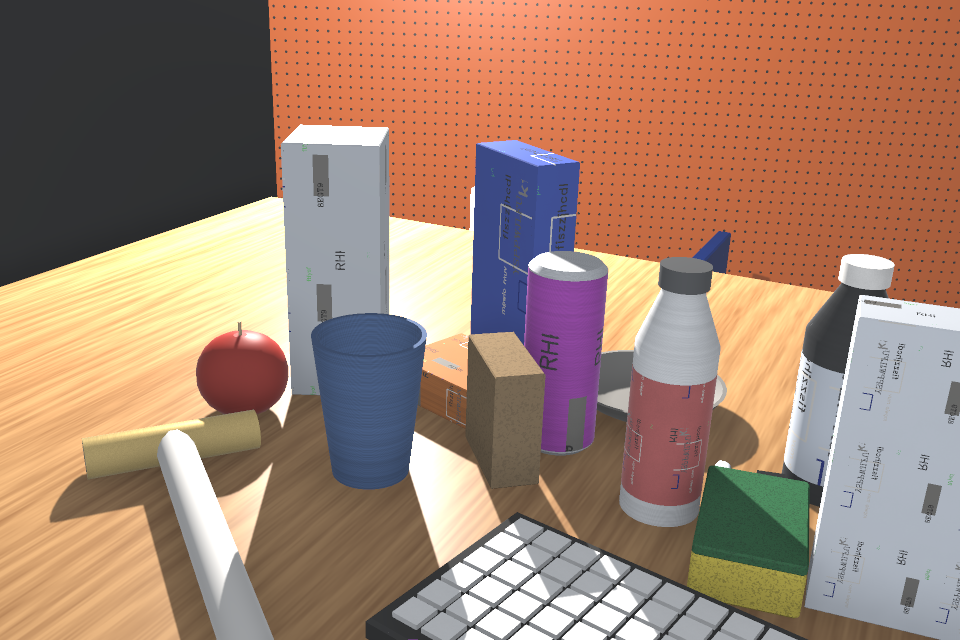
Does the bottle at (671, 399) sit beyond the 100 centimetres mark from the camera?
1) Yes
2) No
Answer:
2)
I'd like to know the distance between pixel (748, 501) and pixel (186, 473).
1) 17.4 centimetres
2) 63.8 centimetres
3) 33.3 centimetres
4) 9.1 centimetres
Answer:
3)
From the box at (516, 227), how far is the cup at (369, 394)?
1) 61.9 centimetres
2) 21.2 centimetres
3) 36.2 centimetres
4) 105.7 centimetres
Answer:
2)
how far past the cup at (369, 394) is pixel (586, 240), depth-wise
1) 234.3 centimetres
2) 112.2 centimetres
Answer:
1)
